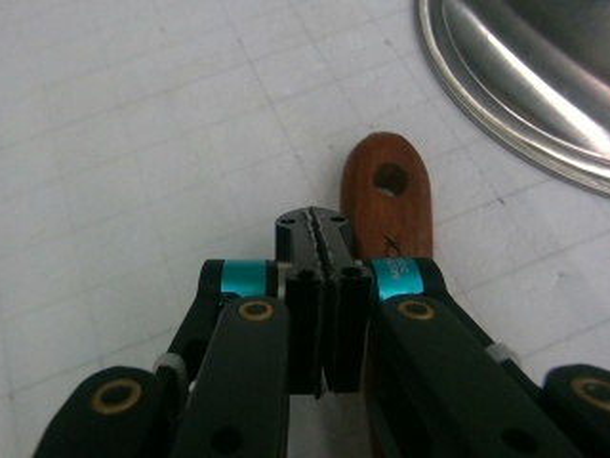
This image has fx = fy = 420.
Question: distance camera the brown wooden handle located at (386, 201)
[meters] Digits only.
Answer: 0.106

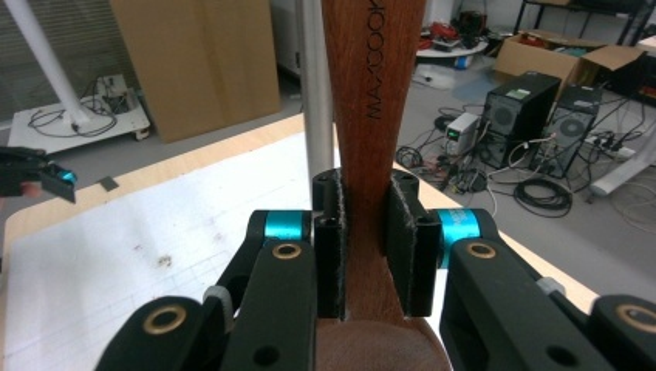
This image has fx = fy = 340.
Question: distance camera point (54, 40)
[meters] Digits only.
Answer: 1.962

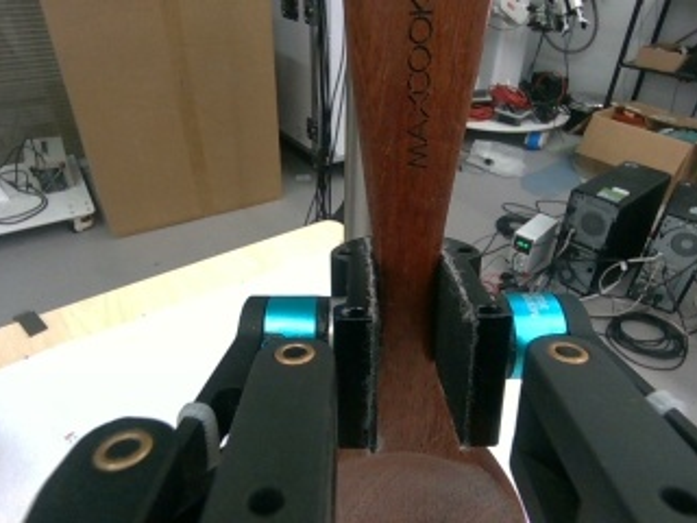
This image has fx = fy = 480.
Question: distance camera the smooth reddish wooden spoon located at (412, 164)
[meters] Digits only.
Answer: 0.081

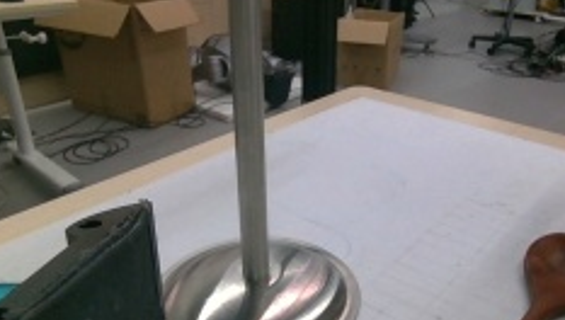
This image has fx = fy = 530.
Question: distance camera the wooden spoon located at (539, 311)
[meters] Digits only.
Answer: 0.332

